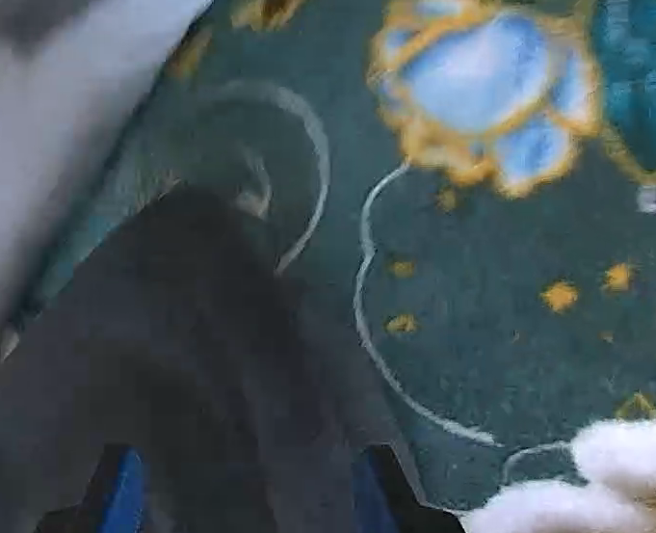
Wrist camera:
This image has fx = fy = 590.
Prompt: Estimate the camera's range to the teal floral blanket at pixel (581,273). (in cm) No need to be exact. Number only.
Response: 15

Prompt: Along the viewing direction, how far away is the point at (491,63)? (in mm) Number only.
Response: 166

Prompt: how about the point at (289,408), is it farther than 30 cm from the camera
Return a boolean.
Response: False

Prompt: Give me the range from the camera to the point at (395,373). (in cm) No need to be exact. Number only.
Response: 18

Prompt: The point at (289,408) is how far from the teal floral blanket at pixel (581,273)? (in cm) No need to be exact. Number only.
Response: 10

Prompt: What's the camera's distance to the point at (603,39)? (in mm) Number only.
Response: 146

